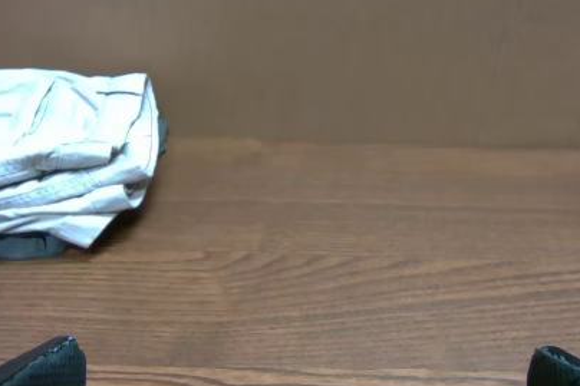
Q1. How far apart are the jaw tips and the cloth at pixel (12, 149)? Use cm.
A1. 38.8

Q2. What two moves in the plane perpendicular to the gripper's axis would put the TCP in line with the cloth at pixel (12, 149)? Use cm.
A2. left: 24.7 and down: 6.0

